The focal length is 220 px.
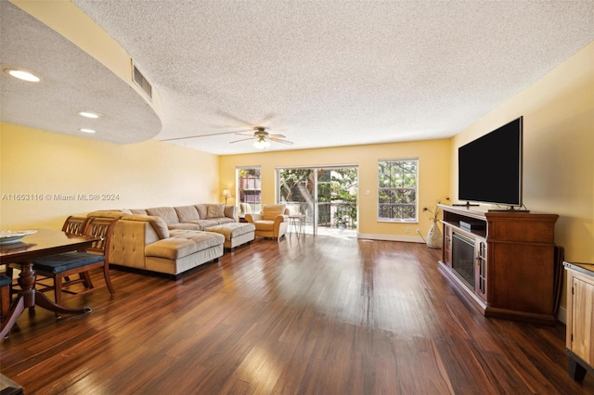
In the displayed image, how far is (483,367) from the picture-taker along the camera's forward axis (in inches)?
60.1

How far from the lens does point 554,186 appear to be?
224 cm

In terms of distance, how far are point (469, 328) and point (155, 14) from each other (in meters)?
3.59

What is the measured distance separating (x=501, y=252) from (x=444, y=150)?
3808 millimetres

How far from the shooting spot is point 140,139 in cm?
414

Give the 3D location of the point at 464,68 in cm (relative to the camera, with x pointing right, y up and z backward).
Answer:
(171, 132, -223)

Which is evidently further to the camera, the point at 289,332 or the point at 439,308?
the point at 439,308

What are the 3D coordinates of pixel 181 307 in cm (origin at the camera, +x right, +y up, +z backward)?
(-123, -118, -233)

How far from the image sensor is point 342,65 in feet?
7.15

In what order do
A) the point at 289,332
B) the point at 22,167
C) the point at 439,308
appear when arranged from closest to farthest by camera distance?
the point at 289,332, the point at 439,308, the point at 22,167

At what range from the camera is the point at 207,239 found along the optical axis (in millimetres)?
3555

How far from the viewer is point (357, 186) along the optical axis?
5969 mm

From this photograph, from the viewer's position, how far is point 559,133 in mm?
2201

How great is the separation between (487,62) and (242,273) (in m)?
3.85

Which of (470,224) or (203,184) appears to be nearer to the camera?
(470,224)

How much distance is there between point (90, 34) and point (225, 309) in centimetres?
256

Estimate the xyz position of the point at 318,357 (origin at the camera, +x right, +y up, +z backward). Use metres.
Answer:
(0.16, -1.18, -1.61)

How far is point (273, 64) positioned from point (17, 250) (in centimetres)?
263

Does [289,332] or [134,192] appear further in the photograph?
[134,192]

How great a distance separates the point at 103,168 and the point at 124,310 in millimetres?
3374

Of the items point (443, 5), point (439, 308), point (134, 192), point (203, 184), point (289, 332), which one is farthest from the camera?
point (203, 184)

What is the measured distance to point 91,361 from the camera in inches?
62.2

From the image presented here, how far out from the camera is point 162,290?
108 inches
